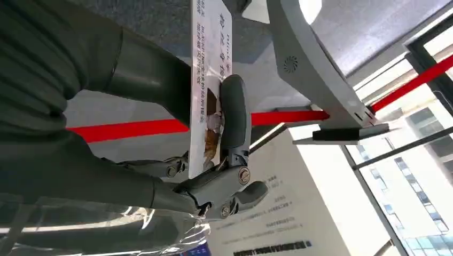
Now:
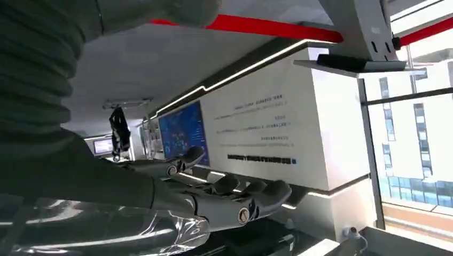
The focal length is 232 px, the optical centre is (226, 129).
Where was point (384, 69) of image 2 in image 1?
[376, 133]
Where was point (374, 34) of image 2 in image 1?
[353, 107]
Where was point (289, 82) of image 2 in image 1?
[279, 161]
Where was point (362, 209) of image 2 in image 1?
out of view
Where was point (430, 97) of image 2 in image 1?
[410, 149]
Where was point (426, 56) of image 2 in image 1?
[388, 116]
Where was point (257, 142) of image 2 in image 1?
[262, 231]
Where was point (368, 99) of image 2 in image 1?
[356, 162]
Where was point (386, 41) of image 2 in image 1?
[364, 110]
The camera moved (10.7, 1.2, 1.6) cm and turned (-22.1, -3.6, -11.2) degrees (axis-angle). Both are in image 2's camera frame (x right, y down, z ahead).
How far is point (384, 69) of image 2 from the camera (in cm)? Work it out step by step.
In image 1: (376, 133)
Lens distortion: small
With the camera's turn undone = (376, 133) rotated by (22.1, 3.6, 11.2) degrees = (410, 73)
Disparity in x = 410 − 384 = 26 px
Pixels from centre = 410 − 226 = 184 px
Depth = (focal length × move right − pixels from centre × move ahead) ÷ disparity = (232 × 10.7 − 184 × 1.6) ÷ 26 = (2482.4 − 294.4) ÷ 26 = 2188 ÷ 26 = 84.2 cm
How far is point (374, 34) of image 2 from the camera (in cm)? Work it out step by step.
In image 1: (353, 107)
Lens distortion: small
With the camera's turn undone = (353, 107) rotated by (22.1, 3.6, 11.2) degrees = (398, 38)
Disparity in x = 398 − 374 = 24 px
Pixels from centre = 398 − 226 = 172 px
Depth = (focal length × move right − pixels from centre × move ahead) ÷ disparity = (232 × 10.7 − 172 × 1.6) ÷ 24 = (2482.4 − 275.2) ÷ 24 = 2207.2 ÷ 24 = 92.0 cm
